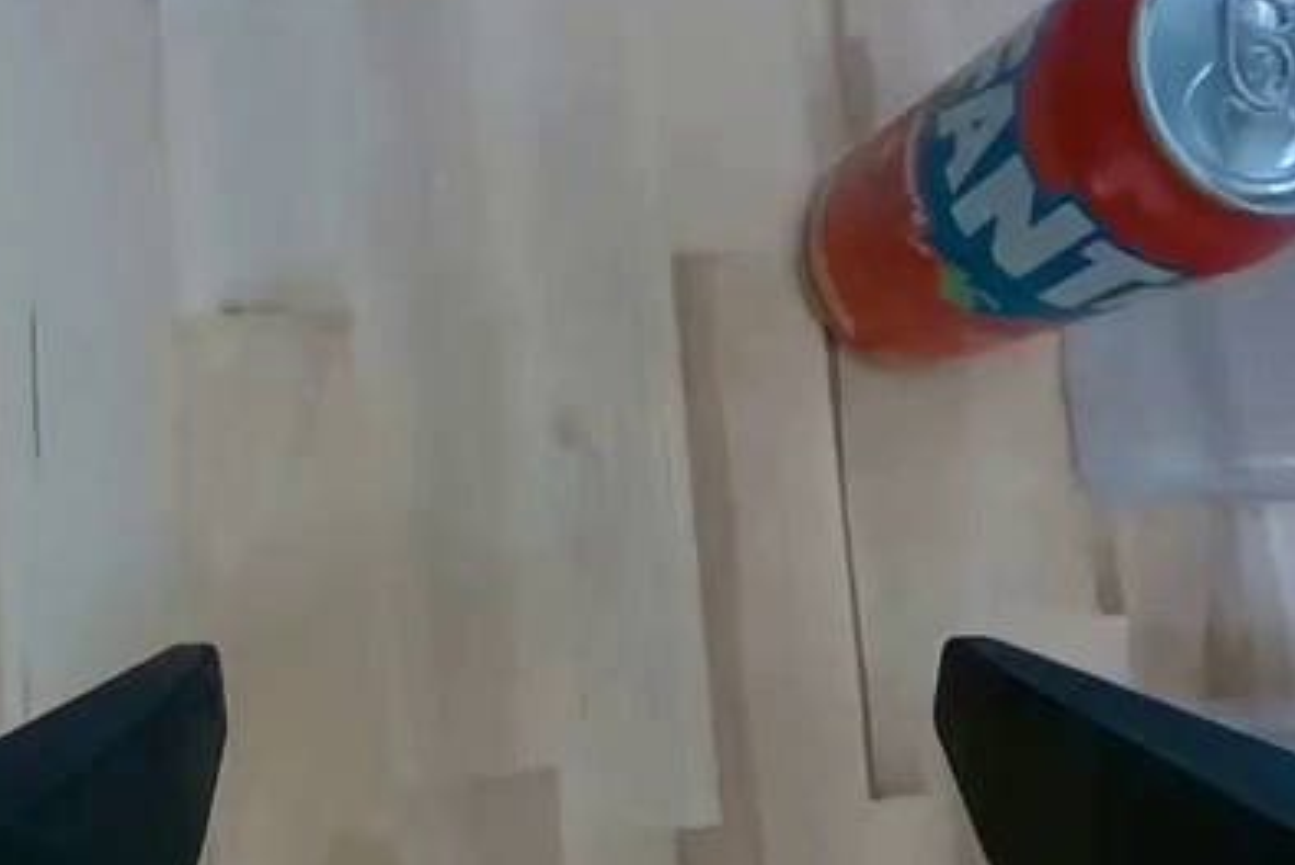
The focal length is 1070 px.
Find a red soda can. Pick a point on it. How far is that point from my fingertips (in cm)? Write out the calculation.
Where the fingertips would meet: at (608, 702), depth ~ 10.9 cm
Red soda can: at (1129, 149), depth ~ 18.7 cm
Ahead = object depth - fingertip depth = 18.7 - 10.9 = 7.8 cm
Right of the fingertips ~ 10.0 cm
Down from the fingertips ~ -8.4 cm
Total distance = sqrt(ahead**2 + right**2 + down**2) = sqrt(7.8**2 + 10.0**2 + (-8.4)**2) = 15.2 cm
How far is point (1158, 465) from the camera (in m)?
0.320
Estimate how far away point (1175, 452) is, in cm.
32.1
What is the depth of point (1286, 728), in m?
0.322
